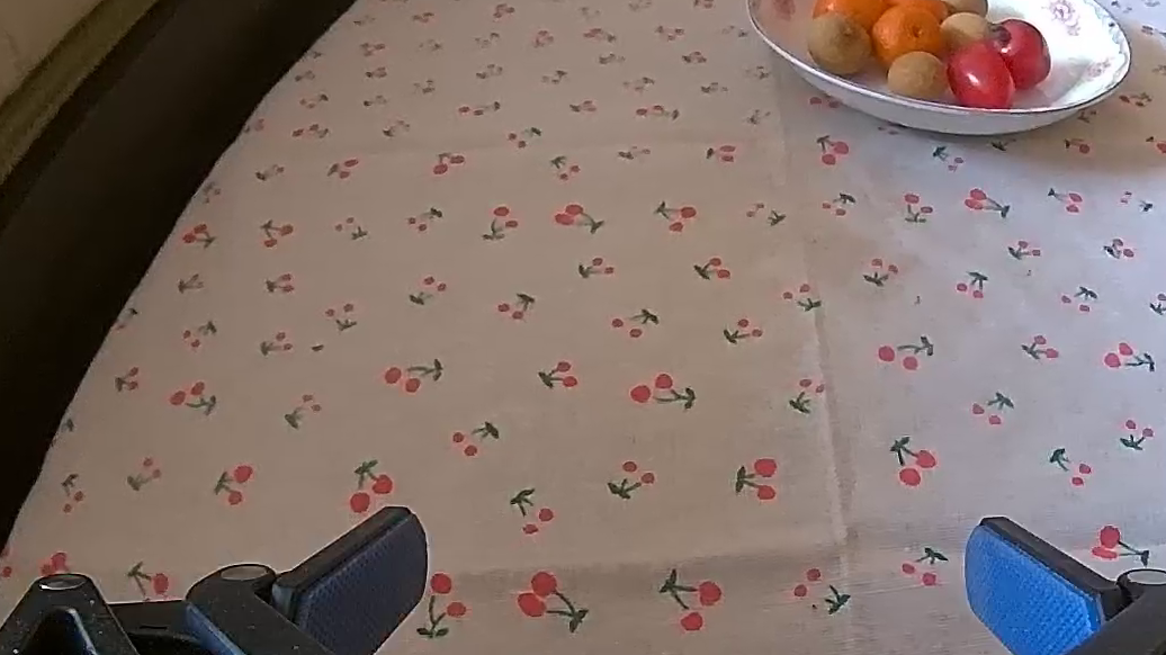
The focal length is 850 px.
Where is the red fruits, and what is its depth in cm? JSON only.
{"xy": [981, 73], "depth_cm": 33.4}
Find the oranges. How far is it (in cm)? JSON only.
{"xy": [905, 34], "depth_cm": 35.0}
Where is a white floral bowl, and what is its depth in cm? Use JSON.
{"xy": [1088, 91], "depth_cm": 33.2}
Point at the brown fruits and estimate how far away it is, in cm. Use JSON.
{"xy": [841, 43], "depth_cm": 35.2}
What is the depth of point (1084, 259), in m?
0.30
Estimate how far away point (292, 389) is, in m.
0.25
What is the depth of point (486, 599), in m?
0.21
